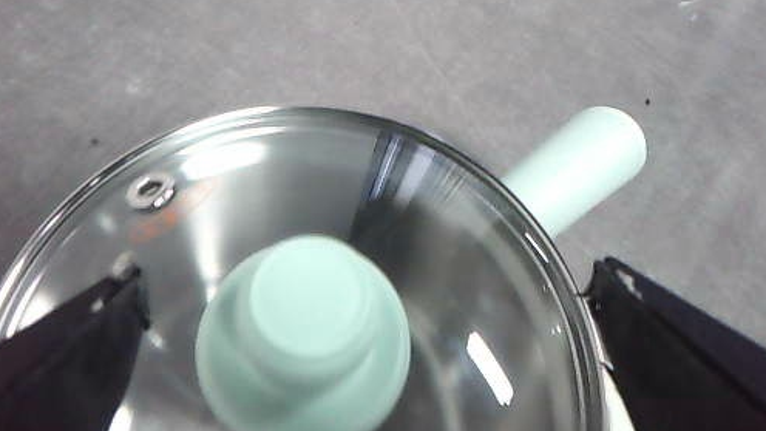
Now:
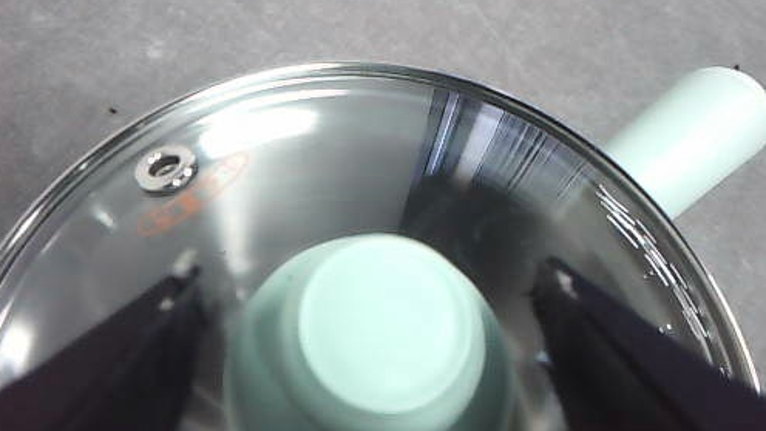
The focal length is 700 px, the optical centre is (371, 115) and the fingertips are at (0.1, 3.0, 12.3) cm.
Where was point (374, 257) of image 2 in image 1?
[305, 249]
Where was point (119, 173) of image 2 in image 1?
[115, 194]
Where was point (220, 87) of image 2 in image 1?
[194, 125]
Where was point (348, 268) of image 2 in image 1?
[285, 257]
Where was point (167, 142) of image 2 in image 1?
[152, 170]
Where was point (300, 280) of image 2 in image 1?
[251, 269]
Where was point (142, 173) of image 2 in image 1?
[133, 194]
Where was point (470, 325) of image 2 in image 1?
[370, 296]
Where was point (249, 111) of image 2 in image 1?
[218, 145]
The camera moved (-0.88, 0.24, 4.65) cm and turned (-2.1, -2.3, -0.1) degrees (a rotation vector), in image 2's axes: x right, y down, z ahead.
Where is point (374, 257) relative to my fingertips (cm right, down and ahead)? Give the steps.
Match in image 1: (305, 249)
Lens distortion: small
Without the rotation = (305, 249) rotated by (2.1, 2.3, 0.1) degrees = (333, 222)
Shift in x = 333 − 374 = -41 px
Pixels from centre = 333 − 371 = -38 px
Depth = (focal length × move right − pixels from centre × move ahead) / shift = (700 × (-0.88) − (-38) × 4.65) / (-41) = (-616 − (-176.7)) / (-41) = -439.3 / (-41) = 10.7 cm
Right of the camera = (x − centre x) × depth / focal length = (374 − 371) × 10.7 / 700 = 0.0 cm
Down from the camera = (y − centre y) × depth / focal length = (257 − 115) × 10.7 / 700 = 2.2 cm
Offset = (right, down, depth) − fingertips = (0.0, 2.2, 10.7) − (0.1, 3.0, 12.3) = (-0.1, -0.8, -1.6) cm
Would the fingertips close on that exact spot? maybe
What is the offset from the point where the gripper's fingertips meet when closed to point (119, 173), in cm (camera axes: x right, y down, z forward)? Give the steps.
Match in image 1: (115, 194)
Lens distortion: small
Without the rotation = (115, 194) rotated by (2.1, 2.3, 0.1) degrees = (147, 167)
Shift in x = 147 − 119 = 28 px
Pixels from centre = 147 − 371 = -224 px
Depth = (focal length × move right − pixels from centre × move ahead) / shift = (700 × (-0.88) − (-224) × 4.65) / 28 = (-616 − (-1041.6)) / 28 = 425.6 / 28 = 15.2 cm
Right of the camera = (x − centre x) × depth / focal length = (119 − 371) × 15.2 / 700 = -5.5 cm
Down from the camera = (y − centre y) × depth / focal length = (173 − 115) × 15.2 / 700 = 1.3 cm
Offset = (right, down, depth) − fingertips = (-5.5, 1.3, 15.2) − (0.1, 3.0, 12.3) = (-5.6, -1.7, 2.9) cm
Would the fingertips close on that exact spot? no
